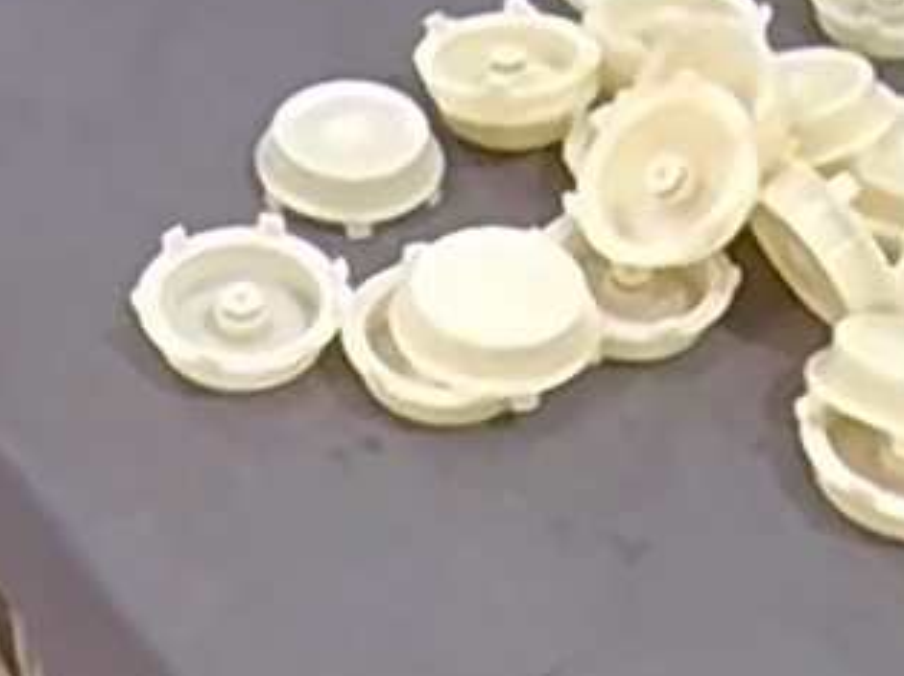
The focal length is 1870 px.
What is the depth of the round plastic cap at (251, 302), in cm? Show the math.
Edge pixels: (129, 296), (344, 296)
Real span ≈ 6.2 cm
Span in pixels = 344 - 129 = 215 px
Distance from the camera = focal length · real span / span in pixels = 1870 · 6.2 / 215 = 53.9 cm
